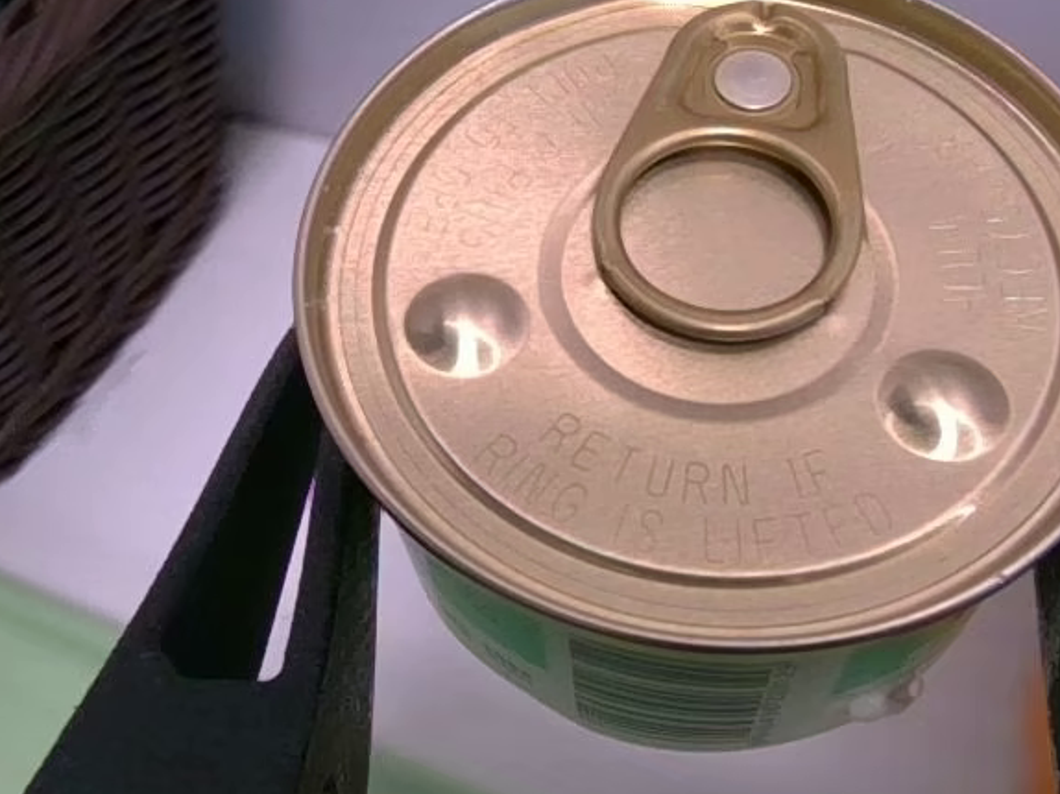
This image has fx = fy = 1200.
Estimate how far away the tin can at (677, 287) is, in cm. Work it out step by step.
Physical size ≈ 6.6 cm
Endpoints: (422, 46), (996, 589)
Size in the image = √((996 - 422)² + (589 - 46)²) = 790 px
Depth = focal length · physical size / size in the image = 1200 · 6.6 / 790 = 10.0 cm
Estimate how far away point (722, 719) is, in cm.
9.6
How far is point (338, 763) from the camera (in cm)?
8.5
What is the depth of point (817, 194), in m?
0.097
